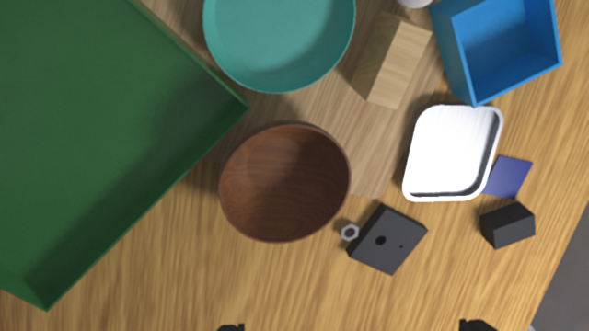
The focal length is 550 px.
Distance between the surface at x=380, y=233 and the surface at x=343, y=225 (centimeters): 4.2
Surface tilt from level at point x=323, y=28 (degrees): 0
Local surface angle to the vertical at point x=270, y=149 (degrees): 90
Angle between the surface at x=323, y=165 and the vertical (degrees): 47
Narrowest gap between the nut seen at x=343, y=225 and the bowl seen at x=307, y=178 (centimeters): 5.7
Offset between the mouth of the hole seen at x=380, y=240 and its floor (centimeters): 1.0
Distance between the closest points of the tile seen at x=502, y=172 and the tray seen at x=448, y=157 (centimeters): 1.1
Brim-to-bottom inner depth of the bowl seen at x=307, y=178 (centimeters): 4.6
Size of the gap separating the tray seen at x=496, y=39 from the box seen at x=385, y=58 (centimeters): 1.8
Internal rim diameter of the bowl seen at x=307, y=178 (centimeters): 11.8
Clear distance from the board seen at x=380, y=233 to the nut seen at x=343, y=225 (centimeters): 0.5
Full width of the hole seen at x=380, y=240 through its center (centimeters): 1.3
